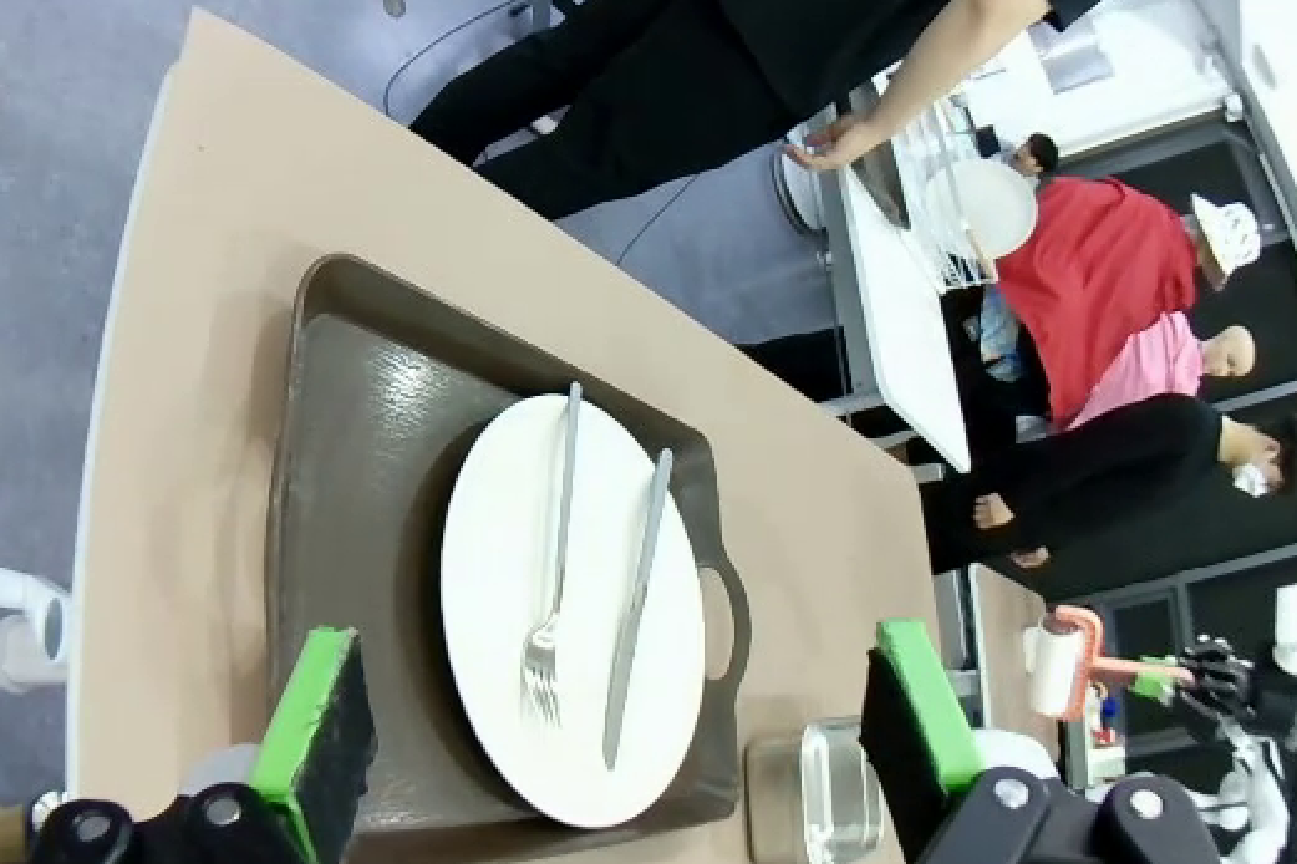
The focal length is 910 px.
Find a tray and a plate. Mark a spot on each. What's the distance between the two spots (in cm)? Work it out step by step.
Tray: pixel (399, 377), depth ≈ 47.0 cm
Plate: pixel (499, 544), depth ≈ 47.4 cm
Difference across the image ≈ 10.3 cm
Depth difference = 47.4 - 47.0 = 0.4 cm
Straight-line distance = sqrt(difference across the image^2 + depth difference^2) = sqrt(10.3^2 + 0.4^2) = 10.3 cm
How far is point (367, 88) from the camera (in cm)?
177.6
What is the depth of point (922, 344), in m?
1.60
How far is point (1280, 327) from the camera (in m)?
3.20
